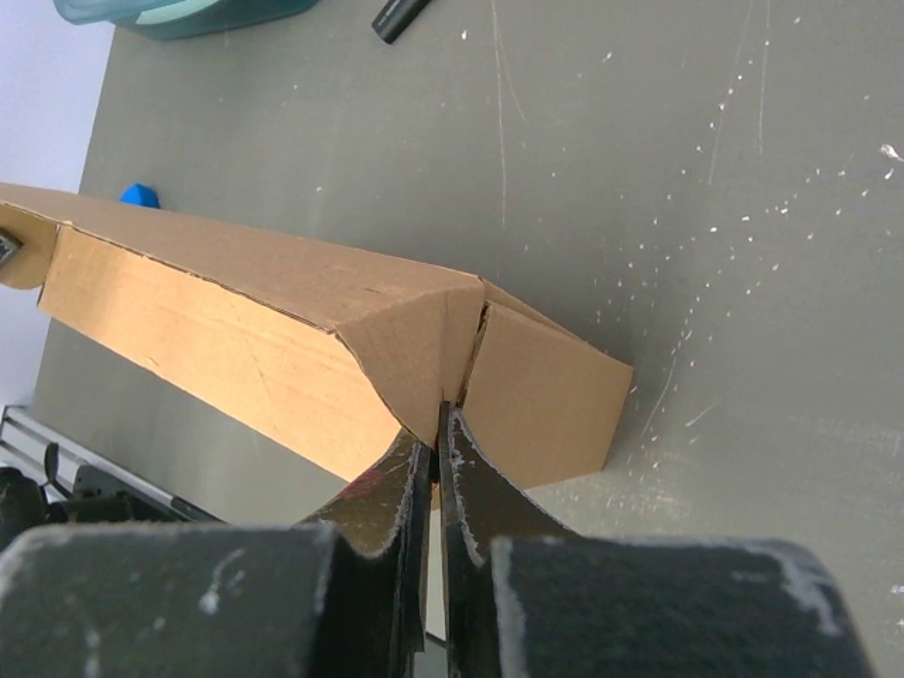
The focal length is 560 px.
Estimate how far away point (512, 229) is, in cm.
35.4
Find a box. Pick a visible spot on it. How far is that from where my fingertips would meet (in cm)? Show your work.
Where the fingertips would meet: pixel (438, 419), depth: about 14.9 cm
Box: pixel (343, 382), depth: about 17.1 cm
Ahead = object depth - fingertip depth = 17.1 - 14.9 = 2.2 cm
Right of the fingertips: about -3.0 cm
Down from the fingertips: about -0.8 cm
Distance = sqrt(ahead^2 + right^2 + down^2) = sqrt(2.2^2 + (-3.0)^2 + (-0.8)^2) = 3.8 cm
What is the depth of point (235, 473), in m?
0.460
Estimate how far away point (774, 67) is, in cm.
28.6
